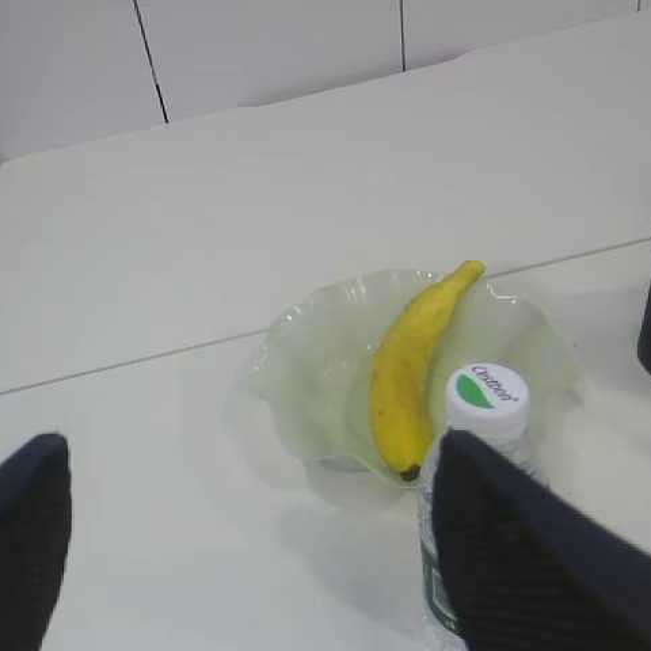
Compute the lateral displacement of the banana from the center of the fingertips.
Options: 0.12 meters to the left | 0.12 meters to the right
0.12 meters to the right
Compute the lateral displacement of the bottle from the center of the fingertips.
Options: 0.10 meters to the left | 0.10 meters to the right
0.10 meters to the right
Compute the lateral displacement of the pale-green plate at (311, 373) from the center of the fingertips.
Options: 0.05 meters to the right | 0.05 meters to the left
0.05 meters to the right
What's the along-axis gap between the gripper tips and the banana?
Options: 0.20 meters | 0.34 meters | 0.12 meters | 0.07 meters
0.34 meters
